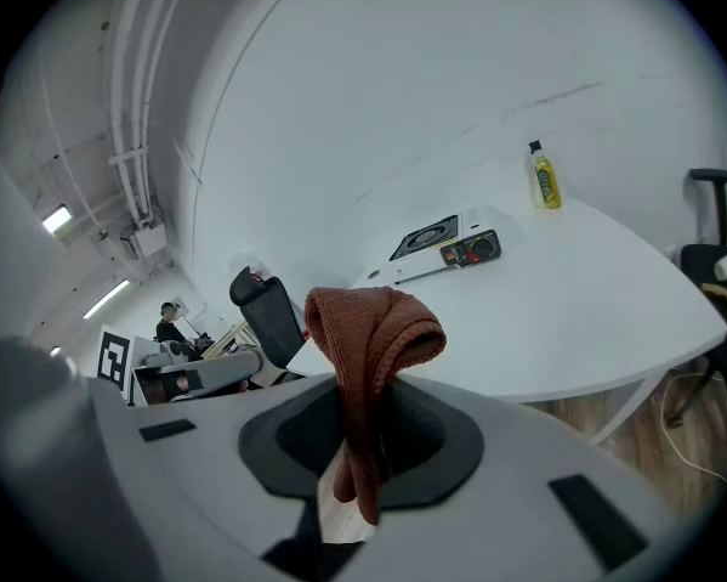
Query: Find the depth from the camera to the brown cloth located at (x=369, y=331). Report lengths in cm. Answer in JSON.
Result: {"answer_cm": 9.8}
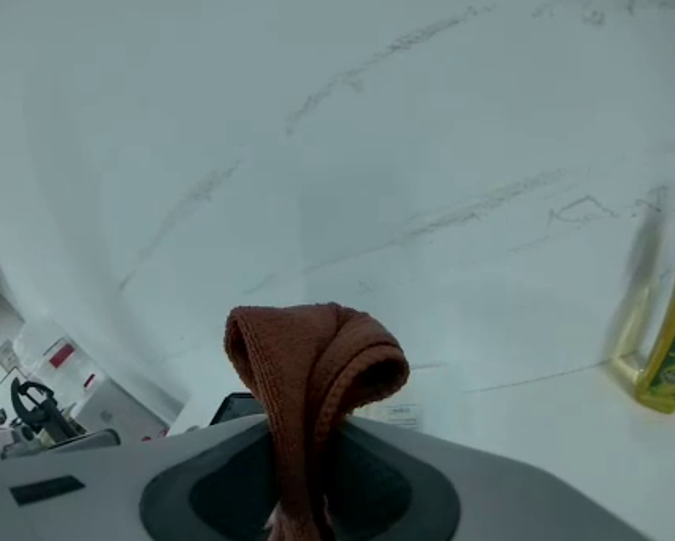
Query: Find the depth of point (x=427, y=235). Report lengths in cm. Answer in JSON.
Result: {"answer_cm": 16.9}
